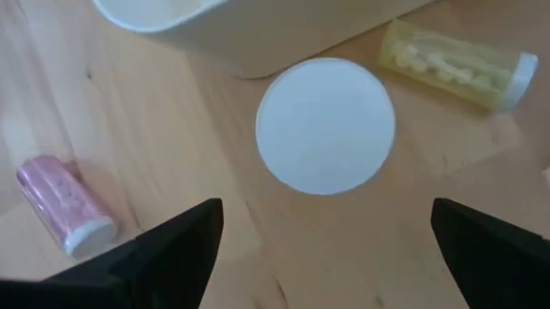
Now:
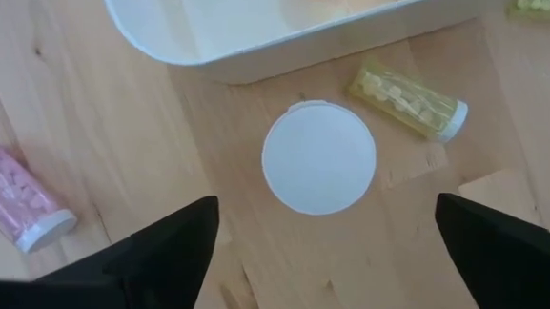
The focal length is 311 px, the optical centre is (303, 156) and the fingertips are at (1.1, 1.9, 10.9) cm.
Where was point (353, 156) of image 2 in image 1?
[363, 119]
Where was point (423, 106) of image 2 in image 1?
[477, 68]
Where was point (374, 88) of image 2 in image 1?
[409, 58]
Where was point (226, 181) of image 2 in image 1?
[253, 181]
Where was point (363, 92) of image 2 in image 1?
[396, 64]
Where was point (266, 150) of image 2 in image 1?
[259, 124]
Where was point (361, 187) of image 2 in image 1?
[378, 159]
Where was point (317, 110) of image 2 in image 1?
[318, 67]
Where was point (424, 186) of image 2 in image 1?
[493, 170]
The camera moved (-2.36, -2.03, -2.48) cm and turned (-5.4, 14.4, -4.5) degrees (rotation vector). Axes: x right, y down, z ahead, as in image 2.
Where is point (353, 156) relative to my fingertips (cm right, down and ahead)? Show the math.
In image 1: (363, 119)
Lens distortion: small
Without the rotation = (363, 119) rotated by (5.4, -14.4, 4.5) degrees = (288, 91)
Shift in x = 288 − 353 = -65 px
Pixels from centre = 288 − 303 = -15 px
Depth = (focal length × move right − pixels from centre × move ahead) ÷ shift = (311 × (-2.36) − (-15) × (-2.48)) ÷ (-65) = (-733.96 − 37.2) ÷ (-65) = -771.16 ÷ (-65) = 11.9 cm
Right of the camera = (x − centre x) × depth ÷ focal length = (353 − 303) × 11.9 ÷ 311 = 1.9 cm
Down from the camera = (y − centre y) × depth ÷ focal length = (156 − 156) × 11.9 ÷ 311 = 0.0 cm
Offset = (right, down, depth) − fingertips = (1.9, 0.0, 11.9) − (1.1, 1.9, 10.9) = (0.8, -1.9, 1.0) cm
Between the fingers? no
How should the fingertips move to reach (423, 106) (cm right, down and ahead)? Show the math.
In image 1: (477, 68)
Lens distortion: small
Without the rotation = (477, 68) rotated by (5.4, -14.4, 4.5) degrees = (395, 56)
Shift in y = 56 − 106 = -50 px
Pixels from centre = 56 − 156 = -100 px
Depth = (focal length × move down − pixels from centre × move ahead) ÷ shift = (311 × (-2.03) − (-100) × (-2.48)) ÷ (-50) = (-631.33 − 248) ÷ (-50) = -879.33 ÷ (-50) = 17.6 cm
Right of the camera = (x − centre x) × depth ÷ focal length = (423 − 303) × 17.6 ÷ 311 = 6.8 cm
Down from the camera = (y − centre y) × depth ÷ focal length = (106 − 156) × 17.6 ÷ 311 = -2.8 cm
Offset = (right, down, depth) − fingertips = (6.8, -2.8, 17.6) − (1.1, 1.9, 10.9) = (5.7, -4.7, 6.7) cm
Between the fingers? no
